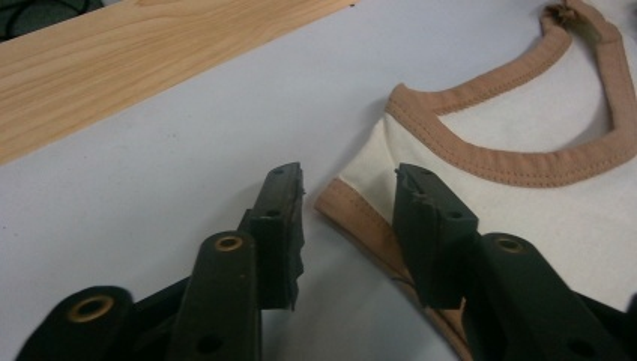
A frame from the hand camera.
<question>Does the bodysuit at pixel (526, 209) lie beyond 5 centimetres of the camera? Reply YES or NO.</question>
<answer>YES</answer>
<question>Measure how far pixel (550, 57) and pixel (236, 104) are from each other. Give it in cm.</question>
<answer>about 13.9 centimetres</answer>
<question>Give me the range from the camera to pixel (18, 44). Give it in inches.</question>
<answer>about 6.6 inches</answer>
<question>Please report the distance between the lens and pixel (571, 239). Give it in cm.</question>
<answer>about 10.7 centimetres</answer>
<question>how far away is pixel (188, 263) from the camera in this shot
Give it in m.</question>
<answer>about 0.101 metres</answer>
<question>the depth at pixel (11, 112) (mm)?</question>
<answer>about 149 millimetres</answer>
